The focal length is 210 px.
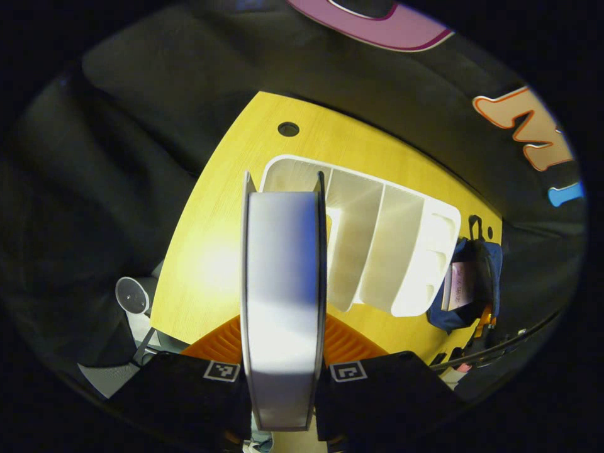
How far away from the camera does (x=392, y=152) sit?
52.3 cm

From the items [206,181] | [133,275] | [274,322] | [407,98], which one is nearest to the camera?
[274,322]

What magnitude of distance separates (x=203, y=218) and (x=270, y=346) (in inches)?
15.78

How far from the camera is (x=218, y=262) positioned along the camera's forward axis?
0.405 metres

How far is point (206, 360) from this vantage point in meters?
0.064

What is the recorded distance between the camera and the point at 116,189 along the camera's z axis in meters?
0.422

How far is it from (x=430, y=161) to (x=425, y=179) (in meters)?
0.097

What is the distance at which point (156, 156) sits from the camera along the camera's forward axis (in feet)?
1.683

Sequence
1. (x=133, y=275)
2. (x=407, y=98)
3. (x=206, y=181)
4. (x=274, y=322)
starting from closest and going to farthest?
(x=274, y=322) → (x=407, y=98) → (x=206, y=181) → (x=133, y=275)

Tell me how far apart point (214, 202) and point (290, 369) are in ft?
1.380

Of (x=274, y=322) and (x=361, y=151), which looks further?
(x=361, y=151)

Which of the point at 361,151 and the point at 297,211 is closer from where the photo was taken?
the point at 297,211

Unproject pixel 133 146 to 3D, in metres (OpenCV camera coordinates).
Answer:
(-0.494, -0.278, 0.397)

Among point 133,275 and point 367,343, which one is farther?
point 133,275

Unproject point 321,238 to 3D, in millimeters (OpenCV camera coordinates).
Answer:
(9, 7, 95)

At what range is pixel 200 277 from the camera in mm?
393

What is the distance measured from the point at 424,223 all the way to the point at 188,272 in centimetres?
48.8

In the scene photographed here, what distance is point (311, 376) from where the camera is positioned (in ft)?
0.248

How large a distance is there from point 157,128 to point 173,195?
35.5 centimetres

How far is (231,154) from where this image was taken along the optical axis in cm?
44.1

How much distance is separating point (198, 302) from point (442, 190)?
2.596 feet

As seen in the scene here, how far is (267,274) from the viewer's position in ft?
0.292

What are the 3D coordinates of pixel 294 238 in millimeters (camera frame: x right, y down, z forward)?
(-3, 6, 95)
